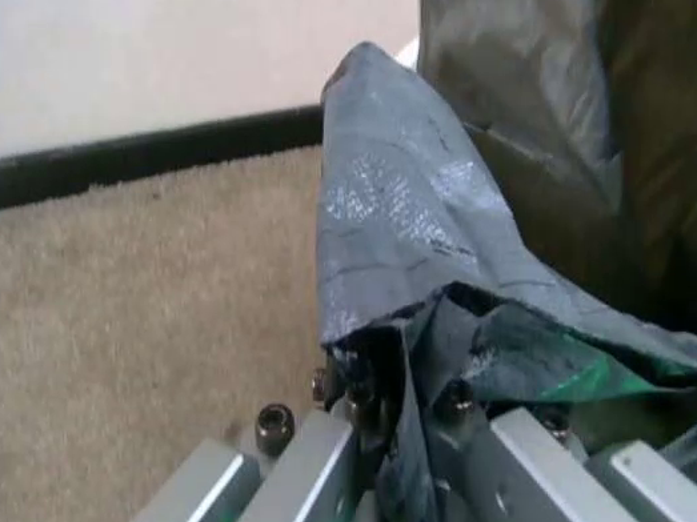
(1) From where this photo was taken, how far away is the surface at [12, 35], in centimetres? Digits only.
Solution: 43
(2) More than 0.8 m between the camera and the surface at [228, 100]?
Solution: No
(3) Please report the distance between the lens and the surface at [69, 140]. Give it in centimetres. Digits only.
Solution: 51
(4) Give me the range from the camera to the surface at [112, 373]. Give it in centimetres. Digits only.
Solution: 43
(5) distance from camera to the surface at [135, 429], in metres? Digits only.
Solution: 0.41
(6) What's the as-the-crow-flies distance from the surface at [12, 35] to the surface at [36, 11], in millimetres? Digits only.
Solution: 32
